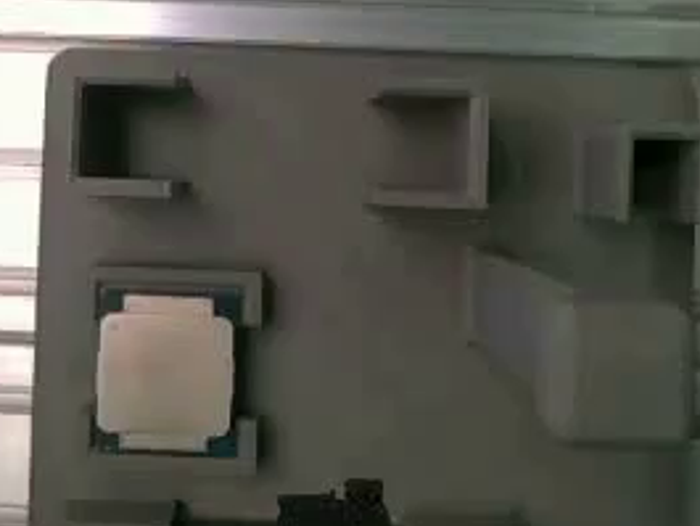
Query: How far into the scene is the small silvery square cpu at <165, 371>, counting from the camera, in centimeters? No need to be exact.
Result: ~34cm
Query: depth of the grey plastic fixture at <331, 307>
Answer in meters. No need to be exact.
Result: ~0.35m
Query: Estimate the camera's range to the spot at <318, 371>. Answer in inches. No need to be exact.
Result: ~14in
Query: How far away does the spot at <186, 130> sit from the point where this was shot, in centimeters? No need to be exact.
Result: ~35cm
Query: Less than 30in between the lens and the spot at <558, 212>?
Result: yes
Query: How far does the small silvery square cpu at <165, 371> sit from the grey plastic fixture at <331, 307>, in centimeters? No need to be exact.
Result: ~6cm
